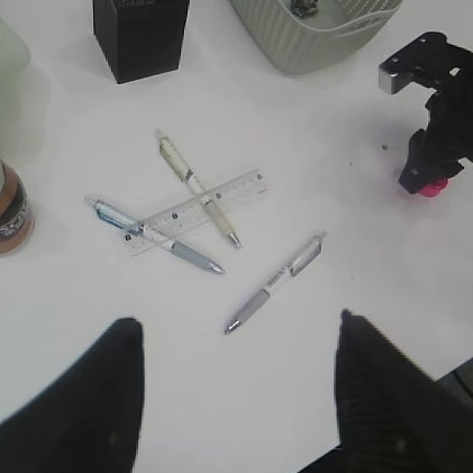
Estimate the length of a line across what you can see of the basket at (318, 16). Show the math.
Real size ≈ 16.9 cm
Edge pixels: (239, 16), (391, 16)
Size in the image = 391 - 239 = 152 px
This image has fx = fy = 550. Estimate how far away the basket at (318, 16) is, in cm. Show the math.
Depth = focal length * real size / size in the image = 550 * 16.9 / 152 = 61.2 cm
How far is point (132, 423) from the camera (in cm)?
10.8
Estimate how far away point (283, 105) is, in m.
0.623
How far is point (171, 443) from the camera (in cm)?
46.4
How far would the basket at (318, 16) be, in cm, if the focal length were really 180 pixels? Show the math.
Depth = focal length * real size / size in the image = 180 * 16.9 / 152 = 20.0 cm
